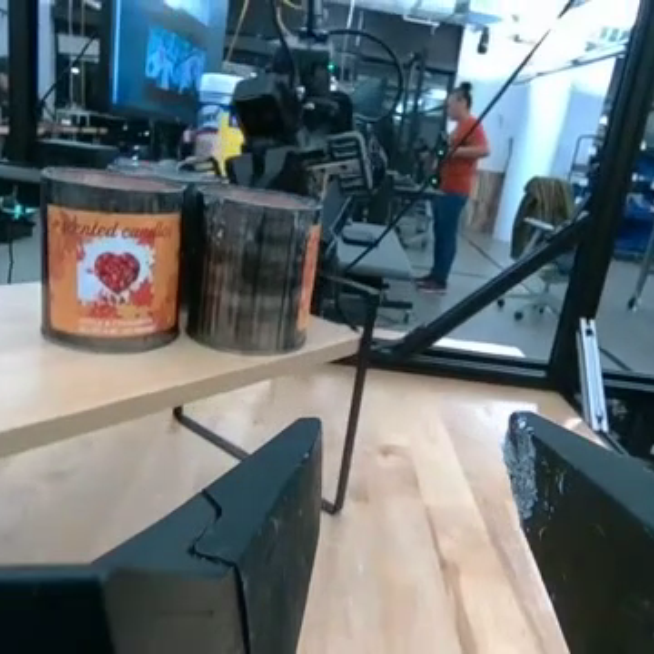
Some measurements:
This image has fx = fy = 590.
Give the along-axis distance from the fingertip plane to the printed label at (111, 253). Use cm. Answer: Looks like 19.9 centimeters.
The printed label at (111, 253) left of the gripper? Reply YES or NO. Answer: YES
